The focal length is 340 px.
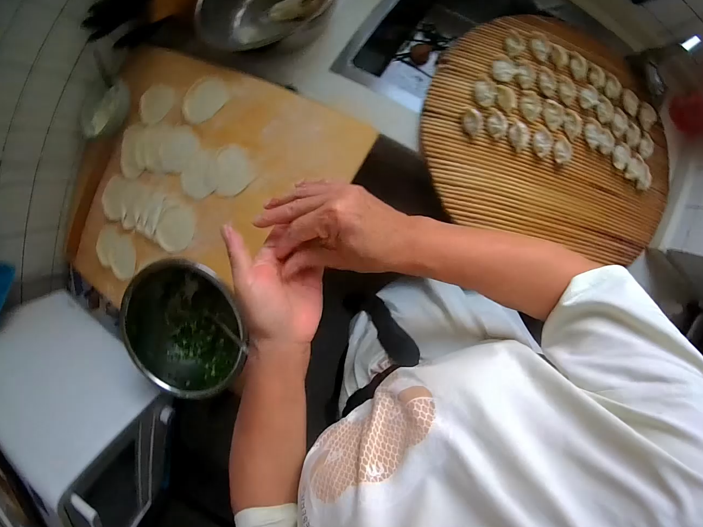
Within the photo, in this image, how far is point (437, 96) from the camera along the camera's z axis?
1.585ft

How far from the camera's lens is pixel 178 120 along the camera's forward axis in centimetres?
47.2

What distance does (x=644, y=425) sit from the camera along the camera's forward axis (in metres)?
0.12

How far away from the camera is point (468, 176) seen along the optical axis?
0.49 meters

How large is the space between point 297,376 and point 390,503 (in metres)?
0.14

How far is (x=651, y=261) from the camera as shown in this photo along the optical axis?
0.46 metres

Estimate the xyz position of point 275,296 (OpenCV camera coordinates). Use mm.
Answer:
(-63, 27, 270)

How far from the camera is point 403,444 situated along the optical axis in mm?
232

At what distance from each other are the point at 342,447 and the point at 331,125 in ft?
1.31

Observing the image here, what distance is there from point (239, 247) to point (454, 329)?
27.6cm

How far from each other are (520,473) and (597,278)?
0.627 feet

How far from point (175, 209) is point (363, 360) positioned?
38.6 centimetres

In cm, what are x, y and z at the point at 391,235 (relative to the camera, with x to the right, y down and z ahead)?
(3.3, -2.3, 27.7)

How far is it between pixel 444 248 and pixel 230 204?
342 millimetres

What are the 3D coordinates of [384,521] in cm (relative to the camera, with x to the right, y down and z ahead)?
(1.7, 18.1, 18.4)

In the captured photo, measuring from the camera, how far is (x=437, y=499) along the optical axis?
0.18 m

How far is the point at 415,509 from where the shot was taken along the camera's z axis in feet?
0.61

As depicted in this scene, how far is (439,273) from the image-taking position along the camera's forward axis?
0.934 feet
